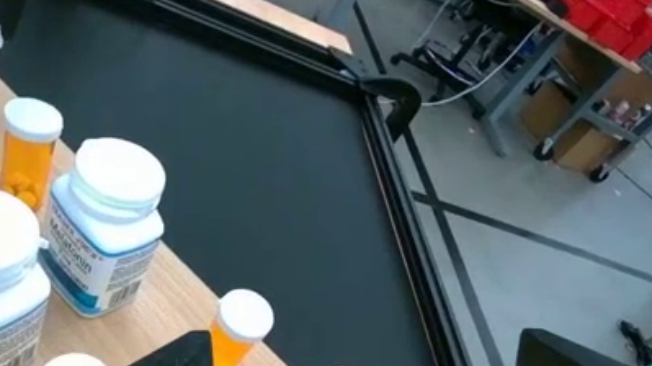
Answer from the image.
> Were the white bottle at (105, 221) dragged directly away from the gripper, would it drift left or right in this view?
Left
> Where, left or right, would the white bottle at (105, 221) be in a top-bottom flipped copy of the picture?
Left
